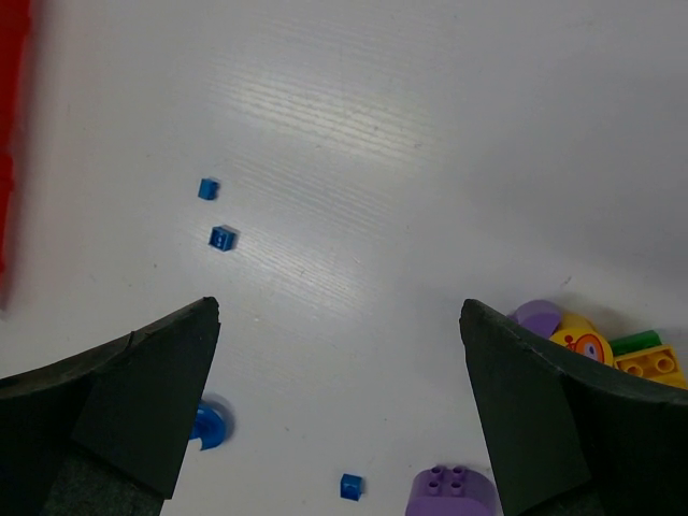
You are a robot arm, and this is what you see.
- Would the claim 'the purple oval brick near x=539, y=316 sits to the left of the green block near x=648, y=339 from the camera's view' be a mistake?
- no
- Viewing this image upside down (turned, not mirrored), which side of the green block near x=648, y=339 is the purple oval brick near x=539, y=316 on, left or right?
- right
